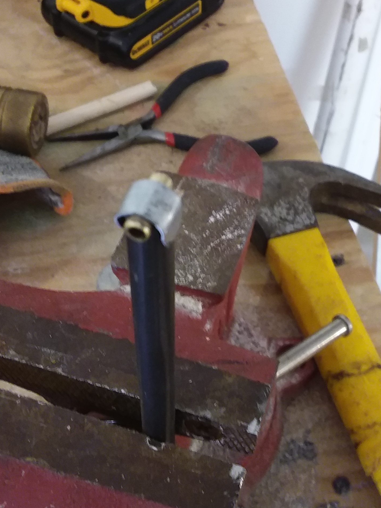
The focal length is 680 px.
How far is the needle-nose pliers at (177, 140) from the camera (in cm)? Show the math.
Opposite edges: (69, 162), (276, 146)
Real size parallel to the image plane ≈ 14.5 cm
Apparent size = sqrt((276 - 69)^2 + (162 - 146)^2) = 208 px
Depth = focal length * real size / apparent size = 680 * 14.5 / 208 = 47.4 cm
